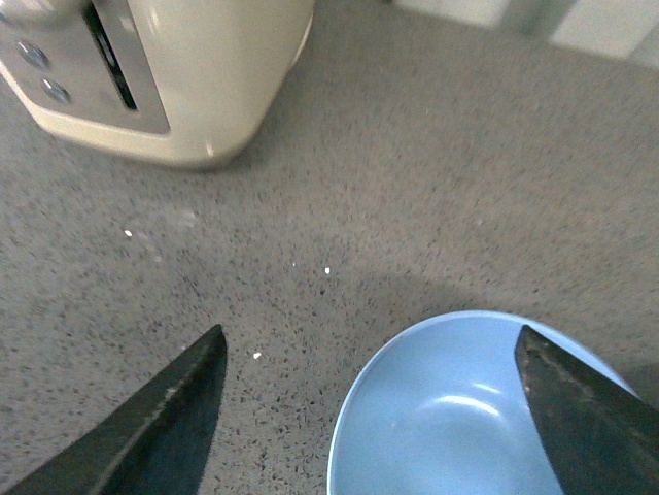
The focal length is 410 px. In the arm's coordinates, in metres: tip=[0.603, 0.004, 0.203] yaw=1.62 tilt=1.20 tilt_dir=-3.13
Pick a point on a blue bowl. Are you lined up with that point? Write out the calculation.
Blue bowl: pixel (436, 420)
Where the gripper would land if lowered straight down: (335, 418)
Offset right in the image ≈ 0.055 m
Offset up in the image ≈ 0.014 m
Image right, in the arm's axes = (cos(yaw), sin(yaw)) = (cos(1.62), sin(1.62)) = (-0.049, 0.999)
Image up, in the arm's axes = (-sin(yaw), cos(yaw)) = (-0.999, -0.049)
Move = offset right * image right + offset up * image up = 0.055 * (-0.049, 0.999) + 0.014 * (-0.999, -0.049) = (-0.017, 0.054) m
New position = tip + move = (0.603, 0.004) + (-0.017, 0.054) = (0.586, 0.058) m
Length of the move = sqrt((-0.017)^2 + 0.054^2) = 0.057 m
Lined up (within 0.02 m)? 0.057 >= 0.02, so no
